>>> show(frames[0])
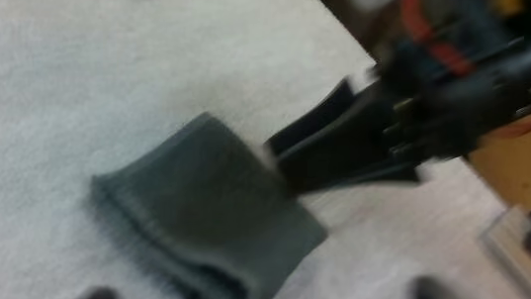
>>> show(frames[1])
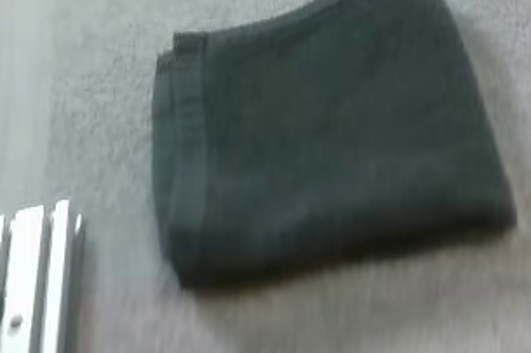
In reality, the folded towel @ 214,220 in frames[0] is 14 centimetres wide.
